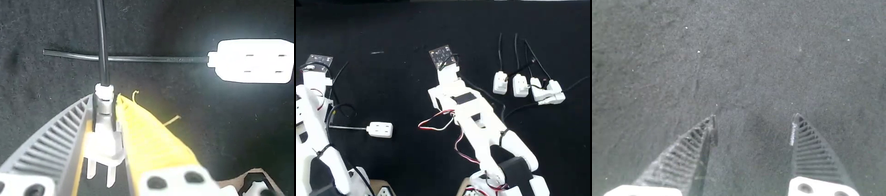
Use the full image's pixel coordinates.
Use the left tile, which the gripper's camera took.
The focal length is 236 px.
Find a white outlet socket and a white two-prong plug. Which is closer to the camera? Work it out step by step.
White outlet socket: pixel (252, 61), depth ≈ 18.3 cm
White two-prong plug: pixel (102, 145), depth ≈ 12.9 cm
Comparison: 12.9 < 18.3
Answer: white two-prong plug
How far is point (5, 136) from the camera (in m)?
0.234
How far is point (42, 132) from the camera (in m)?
0.096
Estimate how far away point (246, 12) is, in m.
0.177
